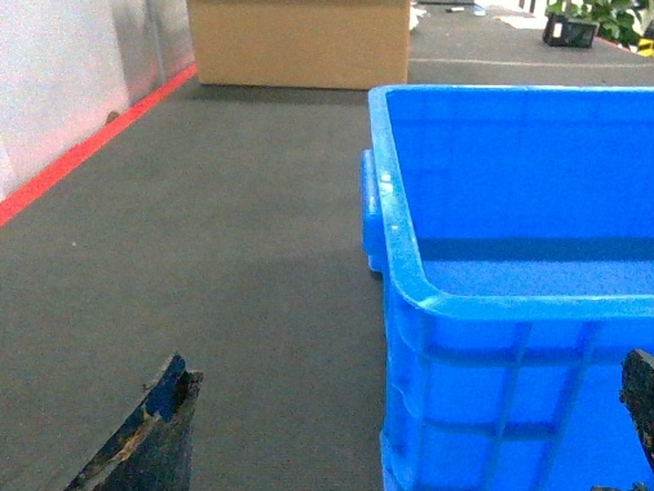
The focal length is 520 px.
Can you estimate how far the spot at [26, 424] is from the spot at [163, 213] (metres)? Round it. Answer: 0.32 meters
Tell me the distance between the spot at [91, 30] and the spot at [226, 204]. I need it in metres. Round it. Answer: 0.51 meters
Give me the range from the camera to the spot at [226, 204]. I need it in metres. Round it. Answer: 0.67 meters
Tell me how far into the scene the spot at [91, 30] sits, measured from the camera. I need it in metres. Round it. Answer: 0.94 meters
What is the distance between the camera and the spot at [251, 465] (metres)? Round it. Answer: 0.33 meters
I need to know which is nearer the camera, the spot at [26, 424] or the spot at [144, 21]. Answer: The spot at [26, 424]
